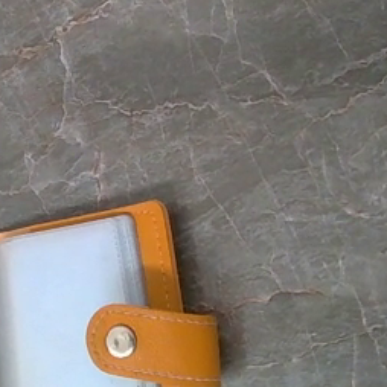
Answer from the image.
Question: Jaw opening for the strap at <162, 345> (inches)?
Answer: I'd say 0.8 in.

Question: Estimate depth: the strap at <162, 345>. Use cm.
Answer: Its depth is about 18.1 cm.

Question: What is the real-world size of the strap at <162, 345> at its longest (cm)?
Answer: Roughly 4.2 cm at its longest.

